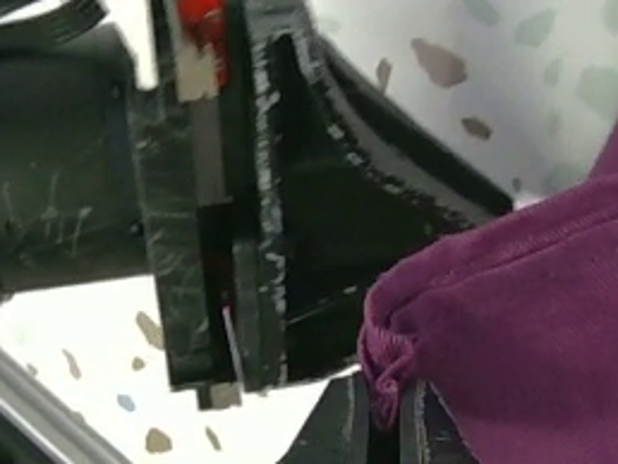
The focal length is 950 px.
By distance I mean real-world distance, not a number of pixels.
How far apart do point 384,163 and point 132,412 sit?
31.4cm

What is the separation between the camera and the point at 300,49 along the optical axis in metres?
0.170

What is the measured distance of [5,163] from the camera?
18.7 cm

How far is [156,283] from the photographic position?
0.635ft

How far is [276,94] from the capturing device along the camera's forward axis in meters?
0.175

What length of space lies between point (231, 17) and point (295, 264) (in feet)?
0.202

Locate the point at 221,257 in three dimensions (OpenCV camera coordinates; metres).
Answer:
(-0.018, 0.006, 0.203)

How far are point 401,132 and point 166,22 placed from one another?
87mm

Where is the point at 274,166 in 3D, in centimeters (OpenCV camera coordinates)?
(-0.6, -1.3, 18.5)

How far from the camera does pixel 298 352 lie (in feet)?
0.733

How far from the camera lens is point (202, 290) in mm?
197

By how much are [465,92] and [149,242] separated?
13.1 centimetres

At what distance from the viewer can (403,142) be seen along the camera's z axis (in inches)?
9.42

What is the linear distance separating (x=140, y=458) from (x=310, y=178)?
1.083ft

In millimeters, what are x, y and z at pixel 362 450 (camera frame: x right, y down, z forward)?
(6, 26, 109)

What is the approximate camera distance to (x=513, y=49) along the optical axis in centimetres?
26.6

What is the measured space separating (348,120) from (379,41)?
11.6 cm

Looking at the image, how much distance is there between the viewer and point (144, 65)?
0.541ft
